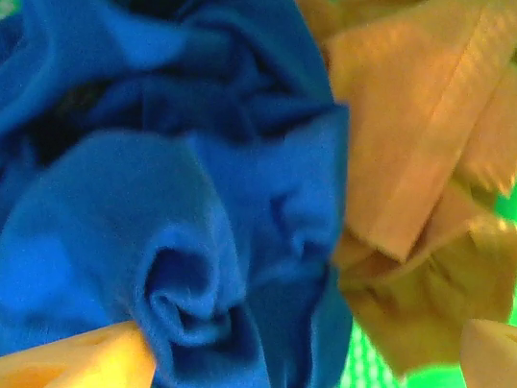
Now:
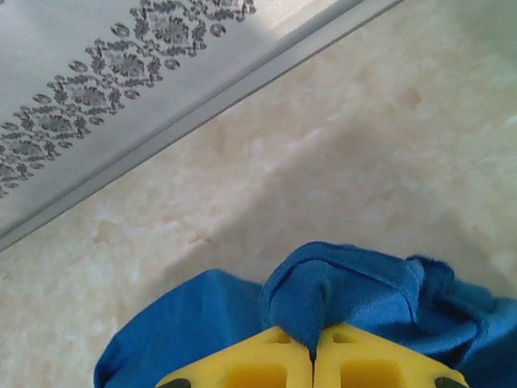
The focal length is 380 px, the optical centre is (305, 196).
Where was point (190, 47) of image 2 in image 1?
out of view
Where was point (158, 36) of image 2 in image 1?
out of view
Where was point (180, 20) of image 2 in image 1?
out of view
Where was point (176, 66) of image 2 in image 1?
out of view
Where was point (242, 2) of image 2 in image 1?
out of view
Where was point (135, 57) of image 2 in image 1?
out of view
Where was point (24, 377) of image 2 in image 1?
out of view
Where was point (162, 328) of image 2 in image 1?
out of view
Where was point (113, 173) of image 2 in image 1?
out of view
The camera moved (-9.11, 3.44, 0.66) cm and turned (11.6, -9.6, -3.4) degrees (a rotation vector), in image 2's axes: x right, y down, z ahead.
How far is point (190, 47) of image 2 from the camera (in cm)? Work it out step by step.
In image 1: out of view, so can't triangulate
Depth by eye ≈ 35.2 cm
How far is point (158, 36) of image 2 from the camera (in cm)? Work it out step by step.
In image 1: out of view, so can't triangulate
Depth by eye ≈ 33.3 cm
